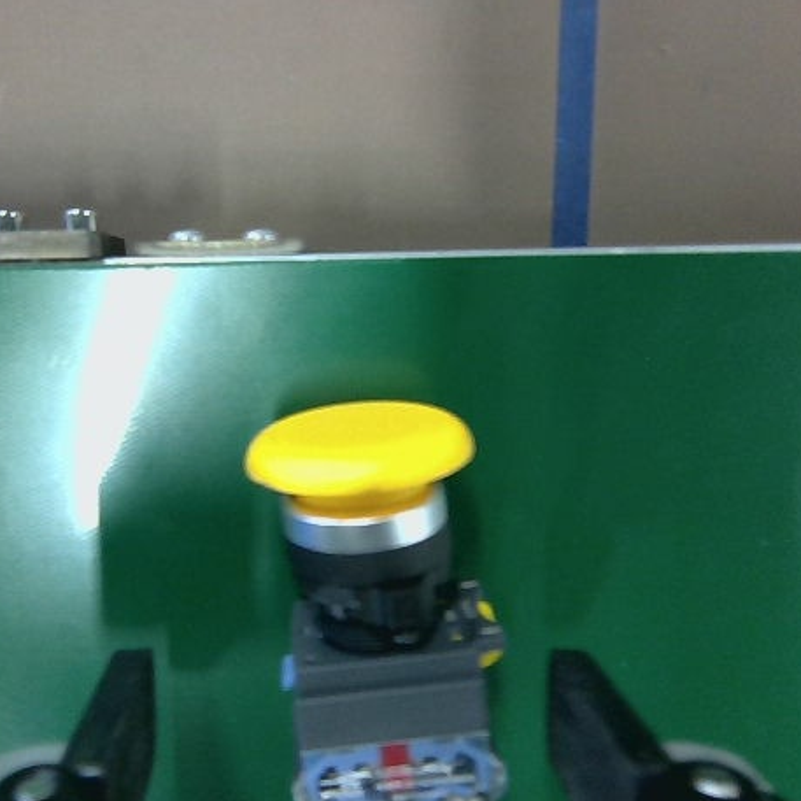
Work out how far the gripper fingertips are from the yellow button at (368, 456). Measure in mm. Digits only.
47
